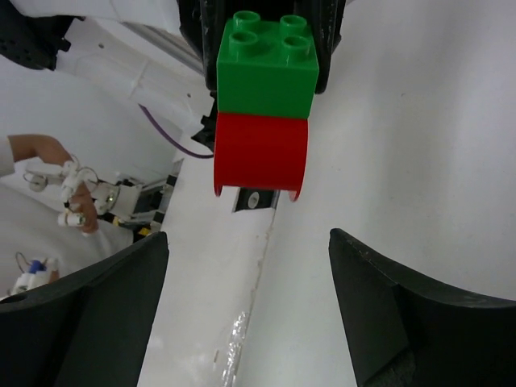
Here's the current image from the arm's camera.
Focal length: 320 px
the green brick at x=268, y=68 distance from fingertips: 0.08 m.
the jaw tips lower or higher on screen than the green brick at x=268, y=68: Lower.
